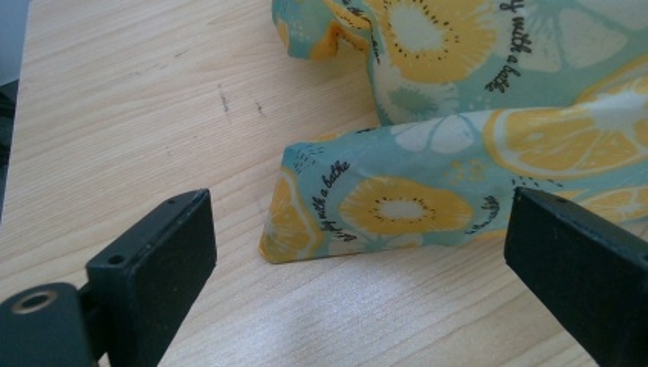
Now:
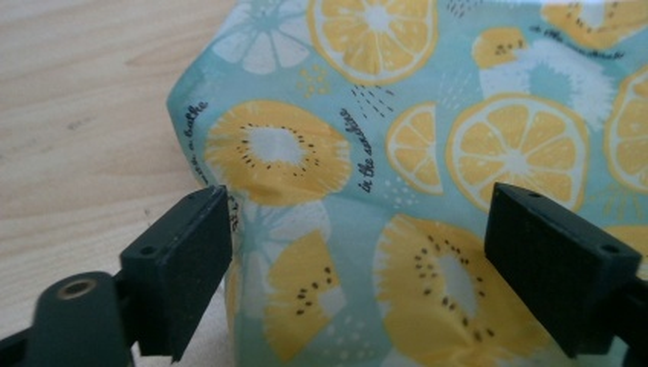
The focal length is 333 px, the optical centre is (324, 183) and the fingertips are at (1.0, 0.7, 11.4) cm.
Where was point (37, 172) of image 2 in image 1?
[158, 77]
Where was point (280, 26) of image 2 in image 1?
out of view
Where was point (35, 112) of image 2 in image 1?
[158, 52]
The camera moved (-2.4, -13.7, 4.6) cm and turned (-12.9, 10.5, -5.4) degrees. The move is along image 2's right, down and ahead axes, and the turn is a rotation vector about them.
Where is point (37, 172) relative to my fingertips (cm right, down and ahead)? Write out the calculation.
In image 1: (158, 77)
Lens distortion: small
Without the rotation = (158, 77) rotated by (12.9, -10.5, 5.4) degrees = (64, -58)
Disparity in y = -58 - 172 = -230 px
Pixels from centre = -58 - 183 = -241 px
Depth = (focal length × move down - pixels from centre × move ahead) / disparity = (333 × (-13.7) - (-241) × 4.6) / (-230) = (-4562.1 - (-1108.6)) / (-230) = -3453.5 / (-230) = 15.0 cm
Right of the camera ≈ -13.1 cm
Down from the camera ≈ -0.5 cm
Offset = (right, down, depth) - fingertips = (-13.1, -0.5, 15.0) - (1.0, 0.7, 11.4) = (-14.1, -1.2, 3.6) cm
Would closing now pinch that exact spot? no
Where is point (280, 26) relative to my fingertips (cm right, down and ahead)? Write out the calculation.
In image 1: out of view, so can't triangulate
Estimated depth ≈ 11.3 cm
Right of the camera = (x - centre x) × depth / focal length = (280 - 324) × 11.3 / 333 = -1.5 cm
Down from the camera = (y - centre y) × depth / focal length = (26 - 183) × 11.3 / 333 = -5.3 cm
Offset = (right, down, depth) - fingertips = (-1.5, -5.3, 11.3) - (1.0, 0.7, 11.4) = (-2.5, -6.0, -0.1) cm
Would closing now pinch that exact spot? no
